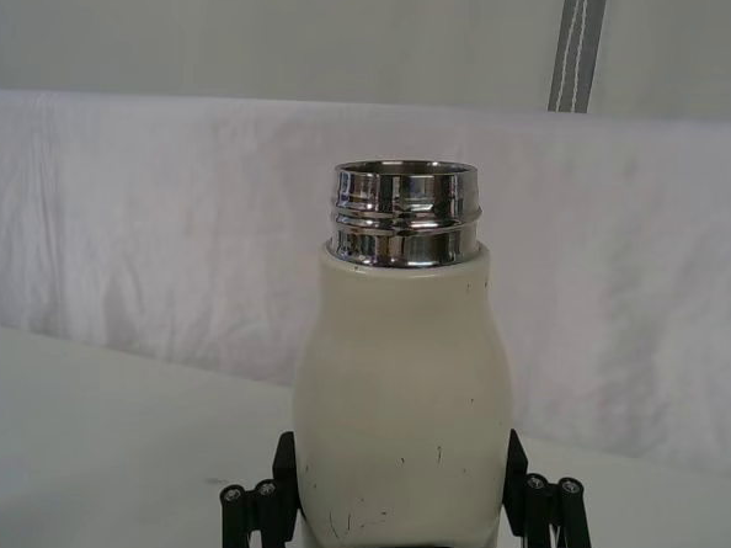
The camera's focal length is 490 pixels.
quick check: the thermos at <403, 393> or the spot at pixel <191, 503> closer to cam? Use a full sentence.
Weighing the thermos at <403, 393> against the spot at pixel <191, 503> for camera distance, the nearer is the thermos at <403, 393>.
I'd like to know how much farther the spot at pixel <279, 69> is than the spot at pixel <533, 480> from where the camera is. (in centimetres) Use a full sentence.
The front-to-back separation from the spot at pixel <533, 480> back to the spot at pixel <279, 69> is 64.1 centimeters.
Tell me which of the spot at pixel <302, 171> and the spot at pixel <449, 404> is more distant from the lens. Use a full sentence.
Looking at the spot at pixel <302, 171> and the spot at pixel <449, 404>, the one further back is the spot at pixel <302, 171>.
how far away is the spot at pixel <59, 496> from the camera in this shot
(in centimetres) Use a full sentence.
The spot at pixel <59, 496> lies at roughly 36.5 centimeters from the camera.
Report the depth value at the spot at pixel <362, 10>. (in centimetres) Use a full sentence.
In camera coordinates, the spot at pixel <362, 10> has a depth of 72.6 centimeters.
